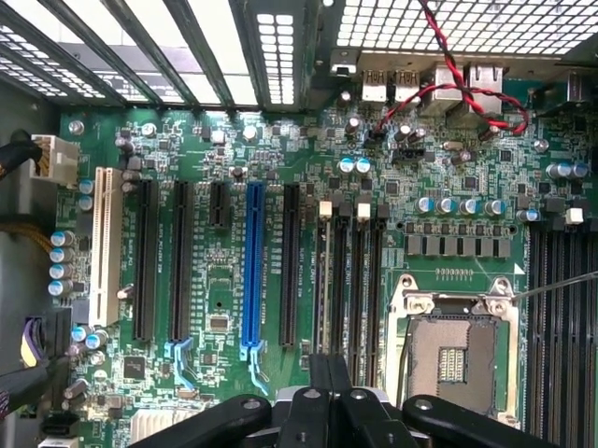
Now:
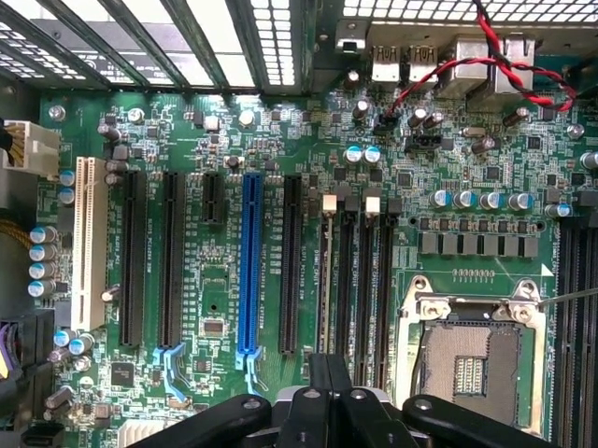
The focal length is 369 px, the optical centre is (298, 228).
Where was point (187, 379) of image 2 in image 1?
[194, 371]
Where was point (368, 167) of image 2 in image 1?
[359, 177]
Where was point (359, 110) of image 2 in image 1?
[351, 126]
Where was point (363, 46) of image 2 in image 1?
[354, 70]
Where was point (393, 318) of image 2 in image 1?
[383, 313]
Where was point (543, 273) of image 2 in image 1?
[515, 272]
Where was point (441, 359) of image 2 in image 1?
[426, 350]
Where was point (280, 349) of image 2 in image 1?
[281, 342]
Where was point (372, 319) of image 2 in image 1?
[364, 314]
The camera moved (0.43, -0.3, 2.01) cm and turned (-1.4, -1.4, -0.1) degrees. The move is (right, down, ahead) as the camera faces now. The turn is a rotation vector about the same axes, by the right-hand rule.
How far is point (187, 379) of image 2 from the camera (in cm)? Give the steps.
Match in image 1: (194, 371)
Lens distortion: small
Corrected for the turn = (194, 371) rotated by (1.4, 1.4, 0.1) degrees = (204, 360)
Disparity in y = 360 - 379 = -19 px
Pixels from centre = 360 - 228 = 132 px
Depth = (focal length * move down - pixels from centre * move ahead) / disparity = (369 * (-0.3) - 132 * 2.01) / (-19) = (-110.7 - 265.32) / (-19) = -376.02 / (-19) = 19.8 cm
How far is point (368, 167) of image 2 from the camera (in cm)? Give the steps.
Match in image 1: (359, 177)
Lens distortion: small
Corrected for the turn = (359, 177) rotated by (1.4, 1.4, 0.1) degrees = (369, 168)
Disparity in x = 369 - 368 = 1 px, too small to triangulate
Depth ≈ 19.2 cm
